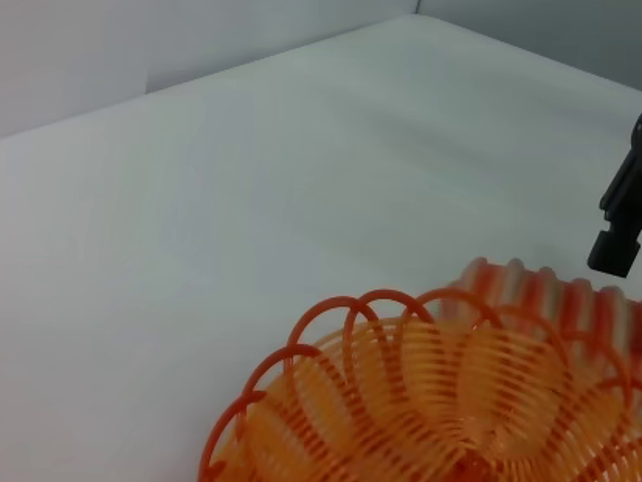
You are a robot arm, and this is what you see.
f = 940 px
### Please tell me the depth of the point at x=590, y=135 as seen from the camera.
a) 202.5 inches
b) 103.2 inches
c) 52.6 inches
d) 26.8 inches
d)

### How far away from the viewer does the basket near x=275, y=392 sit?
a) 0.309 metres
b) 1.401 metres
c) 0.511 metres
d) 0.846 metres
a)

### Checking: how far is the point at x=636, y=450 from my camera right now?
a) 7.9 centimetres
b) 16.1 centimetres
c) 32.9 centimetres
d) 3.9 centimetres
c)

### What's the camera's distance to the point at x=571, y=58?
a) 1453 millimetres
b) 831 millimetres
b)

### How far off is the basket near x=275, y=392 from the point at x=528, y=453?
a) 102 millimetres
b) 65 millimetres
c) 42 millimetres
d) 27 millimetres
a)

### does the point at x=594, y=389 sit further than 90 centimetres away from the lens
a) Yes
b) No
b)

